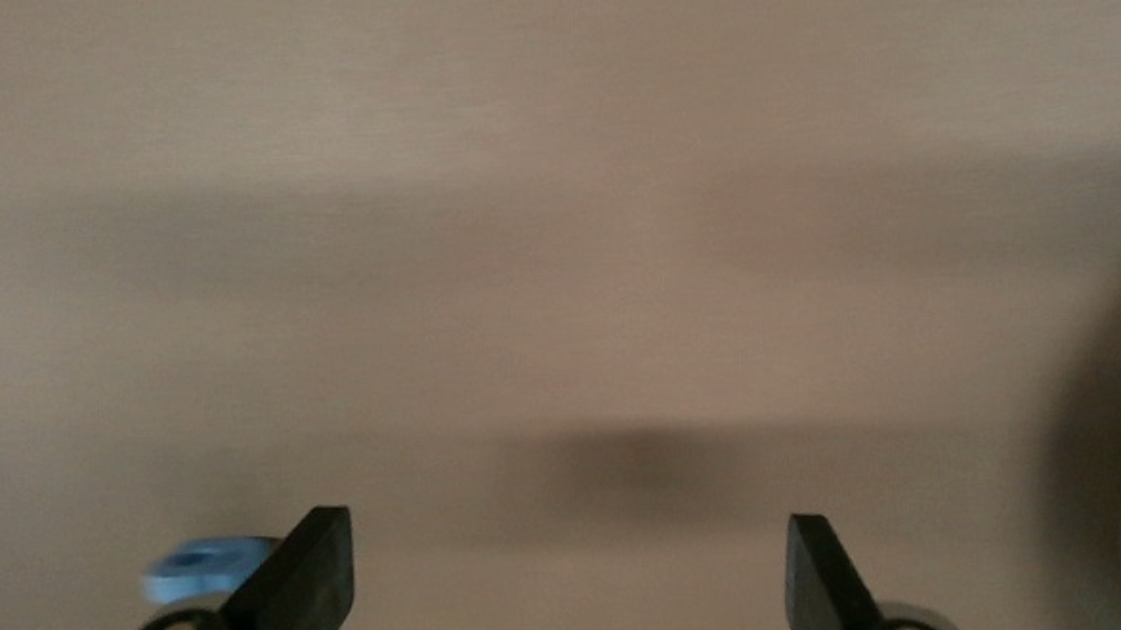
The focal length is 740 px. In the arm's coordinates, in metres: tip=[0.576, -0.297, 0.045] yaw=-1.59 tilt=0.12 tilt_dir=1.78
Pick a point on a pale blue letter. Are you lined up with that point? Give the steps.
Pale blue letter: pixel (201, 571)
Spot straight below the gripper: (602, 460)
Offset right in the image ≈ -0.116 m
Offset up in the image ≈ -0.030 m
Image right, in the arm's axes = (cos(yaw), sin(yaw)) = (cos(-1.59), sin(-1.59)) = (-0.019, -1.000)
Image up, in the arm's axes = (-sin(yaw), cos(yaw)) = (1.000, -0.019)
Move = offset right · image right + offset up · image up = -0.116 · (-0.019, -1.000) + (-0.030) · (1.000, -0.019) = (-0.028, 0.117) m
Goal = tip + move = (0.576, -0.297) + (-0.028, 0.117) = (0.548, -0.180) m
Distance to move = √((-0.028)² + 0.117²) = 0.120 m
Lined up (within 0.02 m)? 0.120 ≥ 0.02, so no
